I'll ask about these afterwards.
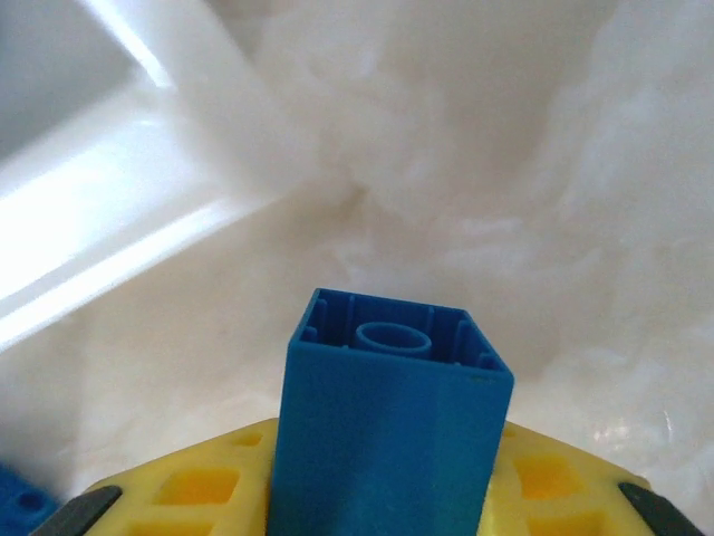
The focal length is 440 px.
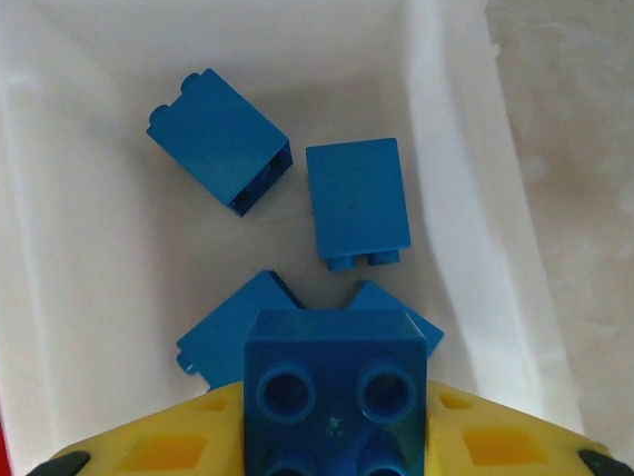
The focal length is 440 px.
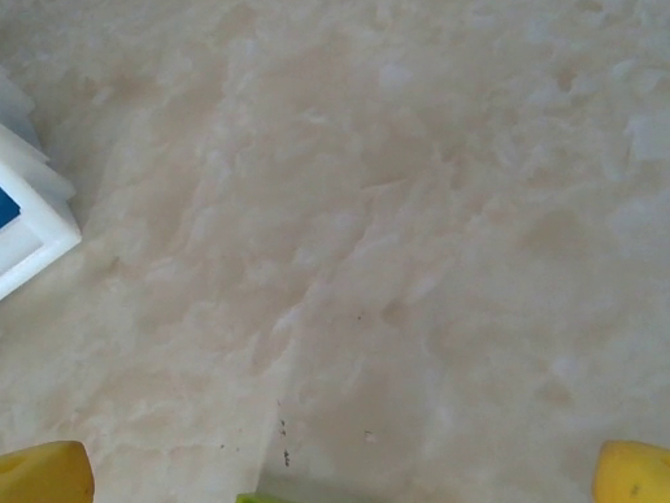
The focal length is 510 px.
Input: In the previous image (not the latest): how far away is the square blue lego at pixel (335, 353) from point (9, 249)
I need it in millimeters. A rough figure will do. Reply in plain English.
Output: They're about 82 mm apart.
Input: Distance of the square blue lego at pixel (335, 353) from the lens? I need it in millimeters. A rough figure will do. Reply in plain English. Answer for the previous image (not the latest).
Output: I'd estimate 75 mm.
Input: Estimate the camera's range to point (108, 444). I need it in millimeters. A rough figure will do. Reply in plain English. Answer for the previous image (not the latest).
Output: Looks like 66 mm.
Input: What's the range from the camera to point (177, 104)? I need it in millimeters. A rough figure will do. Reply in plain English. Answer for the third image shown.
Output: It's roughly 332 mm from the lens.
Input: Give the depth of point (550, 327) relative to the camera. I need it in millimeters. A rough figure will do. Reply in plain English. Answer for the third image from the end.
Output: Estimated at 104 mm.
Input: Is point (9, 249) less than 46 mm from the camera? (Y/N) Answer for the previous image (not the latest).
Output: N
